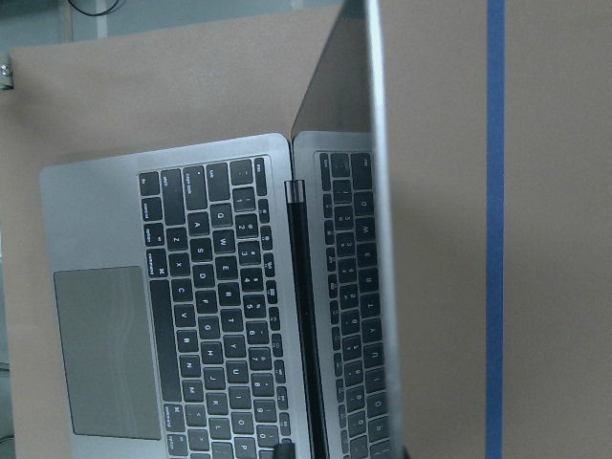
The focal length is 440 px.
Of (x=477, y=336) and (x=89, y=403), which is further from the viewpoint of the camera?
(x=89, y=403)

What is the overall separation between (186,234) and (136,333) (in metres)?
0.089

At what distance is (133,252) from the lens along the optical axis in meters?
0.341

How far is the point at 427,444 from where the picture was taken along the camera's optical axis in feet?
0.999

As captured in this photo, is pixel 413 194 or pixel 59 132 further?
pixel 59 132

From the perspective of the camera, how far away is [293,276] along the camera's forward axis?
0.310 meters

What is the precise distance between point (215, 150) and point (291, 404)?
190 mm

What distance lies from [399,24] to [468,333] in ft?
0.685

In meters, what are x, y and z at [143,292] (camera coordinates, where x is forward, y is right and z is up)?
(0.340, -0.124, -0.047)

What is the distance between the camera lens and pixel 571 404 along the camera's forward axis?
0.279 m

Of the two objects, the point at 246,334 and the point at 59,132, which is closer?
the point at 246,334

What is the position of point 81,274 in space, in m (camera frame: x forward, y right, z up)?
(0.356, -0.180, -0.035)

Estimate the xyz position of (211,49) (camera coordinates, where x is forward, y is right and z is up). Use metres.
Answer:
(0.326, -0.069, 0.134)

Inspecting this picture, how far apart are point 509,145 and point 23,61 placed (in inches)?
15.13

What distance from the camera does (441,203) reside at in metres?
0.292

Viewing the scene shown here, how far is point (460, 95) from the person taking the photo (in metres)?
0.285

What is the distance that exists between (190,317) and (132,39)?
0.218 m

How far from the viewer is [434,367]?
30.0cm

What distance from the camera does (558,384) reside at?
281mm

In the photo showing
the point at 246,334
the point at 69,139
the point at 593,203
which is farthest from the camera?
the point at 69,139

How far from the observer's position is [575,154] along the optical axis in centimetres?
27.0

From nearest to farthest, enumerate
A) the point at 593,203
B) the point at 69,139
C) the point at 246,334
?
the point at 593,203 < the point at 246,334 < the point at 69,139

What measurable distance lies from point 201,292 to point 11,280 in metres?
0.184
